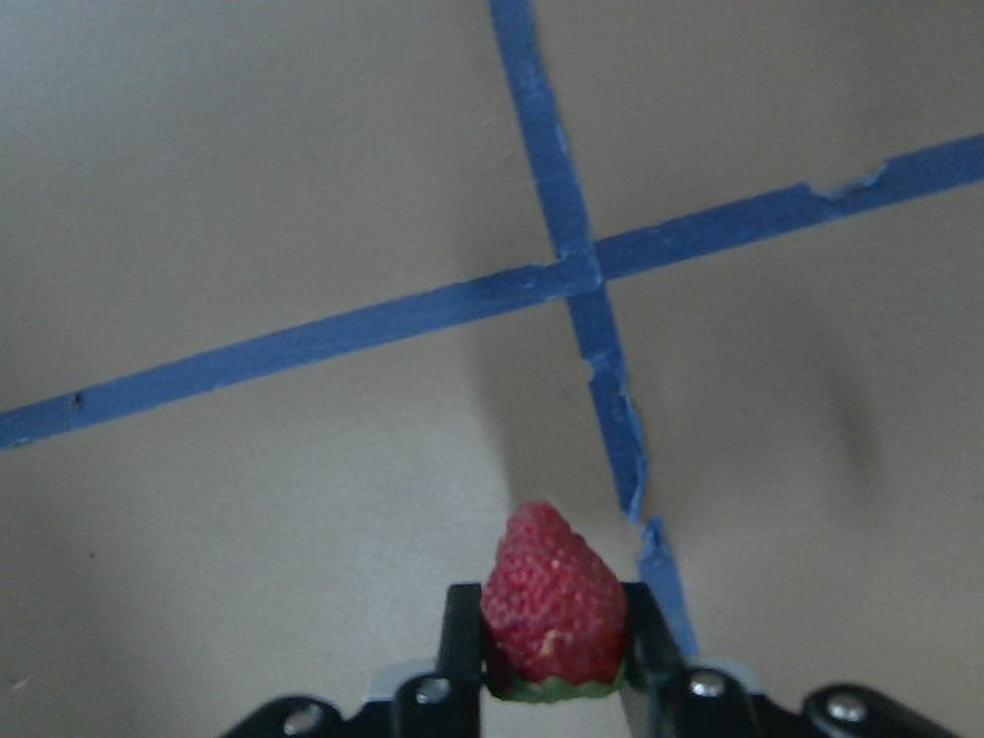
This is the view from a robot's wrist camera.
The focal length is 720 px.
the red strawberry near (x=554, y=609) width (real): 2.9 cm
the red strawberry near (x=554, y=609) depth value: 13.6 cm
